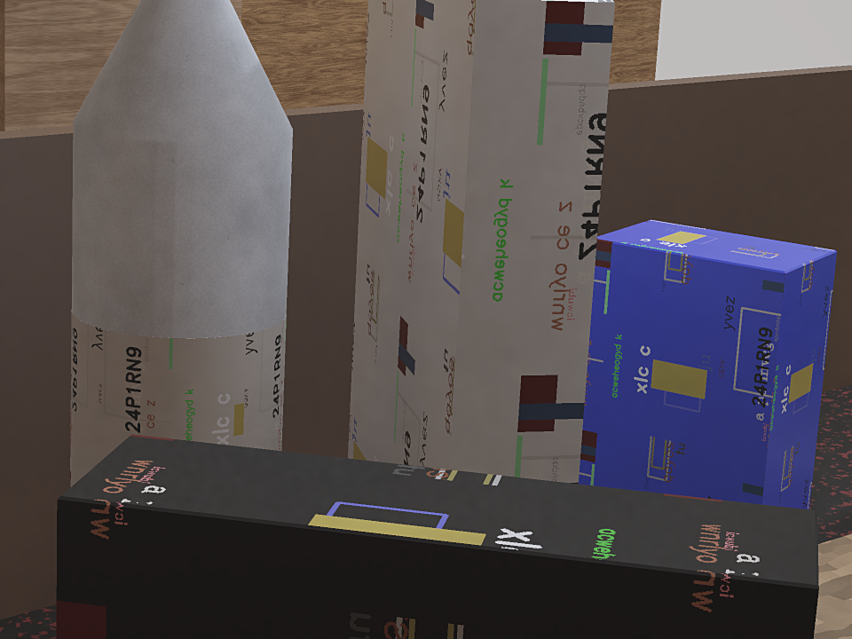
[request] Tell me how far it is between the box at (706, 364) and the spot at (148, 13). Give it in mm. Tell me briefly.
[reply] distance from the box at (706, 364) to the spot at (148, 13) is roughly 300 millimeters
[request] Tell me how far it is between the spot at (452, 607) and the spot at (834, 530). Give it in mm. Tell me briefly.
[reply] distance from the spot at (452, 607) to the spot at (834, 530) is roughly 564 millimeters
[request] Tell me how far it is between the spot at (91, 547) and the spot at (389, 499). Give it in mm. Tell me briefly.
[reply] distance from the spot at (91, 547) to the spot at (389, 499) is roughly 83 millimeters
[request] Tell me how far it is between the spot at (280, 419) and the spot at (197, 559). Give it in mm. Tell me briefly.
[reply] distance from the spot at (280, 419) to the spot at (197, 559) is roughly 277 millimeters
